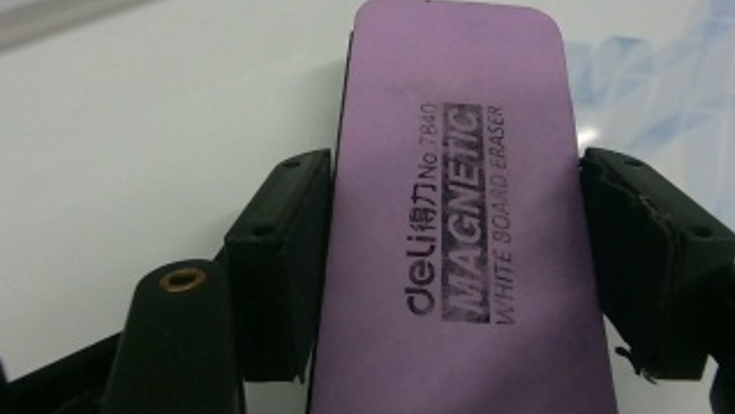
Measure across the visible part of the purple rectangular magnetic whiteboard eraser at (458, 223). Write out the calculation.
Actual size ≈ 4.4 cm
Edge pixels: (333, 223), (583, 223)
Apparent size = 583 − 333 = 250 px
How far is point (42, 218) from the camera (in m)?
0.131
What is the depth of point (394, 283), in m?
0.081
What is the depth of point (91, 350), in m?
0.064
